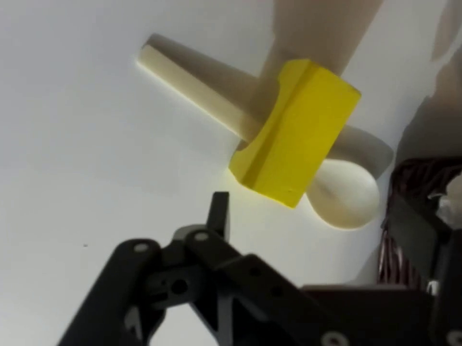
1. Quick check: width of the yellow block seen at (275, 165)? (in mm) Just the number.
33
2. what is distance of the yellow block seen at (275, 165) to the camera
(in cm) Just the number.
16.4
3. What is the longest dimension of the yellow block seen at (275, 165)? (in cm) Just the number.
6.3
